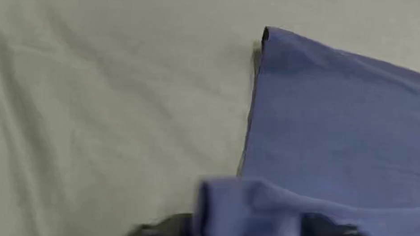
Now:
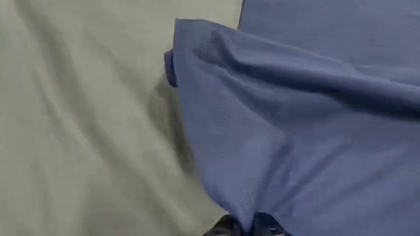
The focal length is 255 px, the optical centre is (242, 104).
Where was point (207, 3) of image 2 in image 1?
[209, 110]
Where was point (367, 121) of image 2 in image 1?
out of view
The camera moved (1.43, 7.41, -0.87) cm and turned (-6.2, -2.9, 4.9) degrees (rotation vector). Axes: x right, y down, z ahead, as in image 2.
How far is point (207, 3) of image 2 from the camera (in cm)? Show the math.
In image 1: (209, 110)
Lens distortion: too large to triangulate
Depth ≈ 21.2 cm
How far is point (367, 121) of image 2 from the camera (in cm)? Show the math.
In image 1: out of view, so can't triangulate
Depth ≈ 17.0 cm
